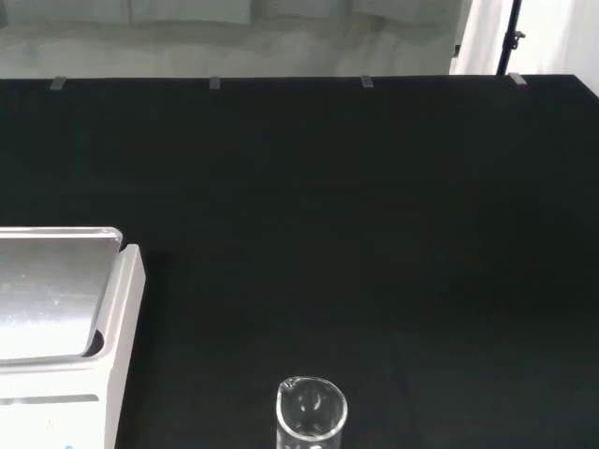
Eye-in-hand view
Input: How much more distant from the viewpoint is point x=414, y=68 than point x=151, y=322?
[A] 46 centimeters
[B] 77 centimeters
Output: B
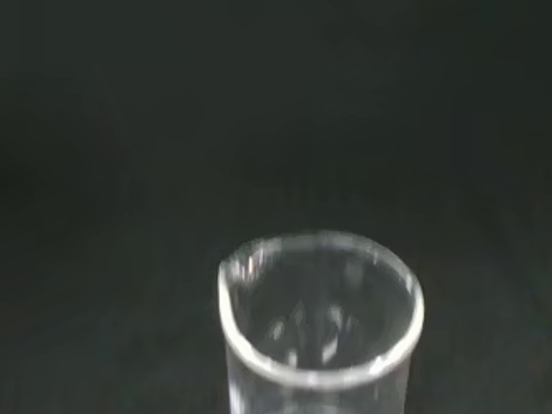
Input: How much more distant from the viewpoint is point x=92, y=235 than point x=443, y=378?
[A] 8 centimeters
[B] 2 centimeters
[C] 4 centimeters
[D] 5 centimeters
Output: D
